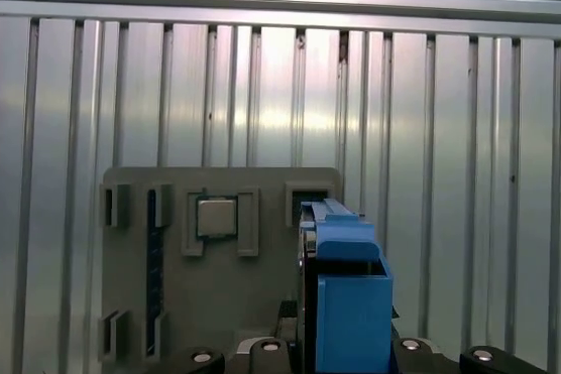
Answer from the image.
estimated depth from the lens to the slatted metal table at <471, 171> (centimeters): 36.8
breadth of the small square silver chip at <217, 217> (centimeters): 3.2
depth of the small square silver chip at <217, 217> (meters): 0.340
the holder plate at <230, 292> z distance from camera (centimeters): 34.7
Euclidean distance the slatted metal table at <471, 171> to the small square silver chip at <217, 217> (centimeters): 23.3
